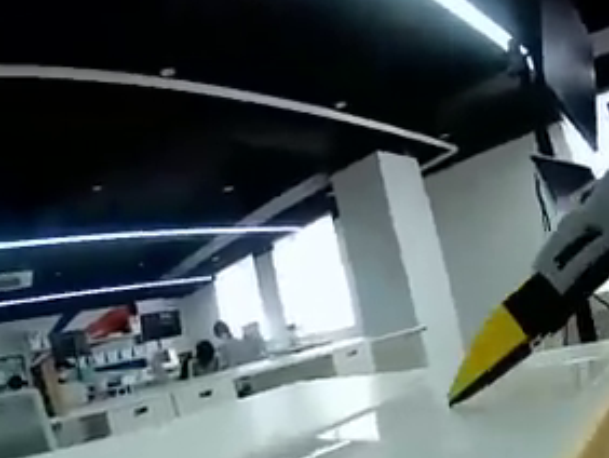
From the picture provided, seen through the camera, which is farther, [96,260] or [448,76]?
[96,260]

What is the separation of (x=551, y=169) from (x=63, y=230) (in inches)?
214.88

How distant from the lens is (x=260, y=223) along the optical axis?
6.260m

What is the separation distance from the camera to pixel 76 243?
18.769 feet

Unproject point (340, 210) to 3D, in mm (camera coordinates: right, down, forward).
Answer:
(404, -211, 5223)

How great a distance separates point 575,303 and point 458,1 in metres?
2.850

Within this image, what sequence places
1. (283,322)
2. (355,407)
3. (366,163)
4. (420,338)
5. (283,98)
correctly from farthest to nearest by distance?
(283,322) → (366,163) → (420,338) → (283,98) → (355,407)

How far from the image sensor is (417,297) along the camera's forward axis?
4.443 metres

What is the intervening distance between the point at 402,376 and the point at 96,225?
5.199m

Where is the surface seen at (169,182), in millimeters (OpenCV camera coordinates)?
(-1482, -531, 4820)

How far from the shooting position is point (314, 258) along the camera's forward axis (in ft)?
20.567

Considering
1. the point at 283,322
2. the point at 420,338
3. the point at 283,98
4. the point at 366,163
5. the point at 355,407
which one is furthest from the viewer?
the point at 283,322

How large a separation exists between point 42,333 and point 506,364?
7.896m

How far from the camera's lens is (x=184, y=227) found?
19.401 feet

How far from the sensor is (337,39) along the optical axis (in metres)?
3.260

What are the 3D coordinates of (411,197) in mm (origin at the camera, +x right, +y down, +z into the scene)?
(1166, -357, 4925)

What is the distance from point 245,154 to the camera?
465.9 centimetres

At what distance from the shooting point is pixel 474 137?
511.5 cm

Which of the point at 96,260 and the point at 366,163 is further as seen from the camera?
the point at 96,260

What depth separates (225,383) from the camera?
2613 millimetres

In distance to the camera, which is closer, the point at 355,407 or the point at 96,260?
the point at 355,407

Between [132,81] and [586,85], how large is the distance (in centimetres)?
270.0

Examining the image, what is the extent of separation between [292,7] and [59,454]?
287.6cm
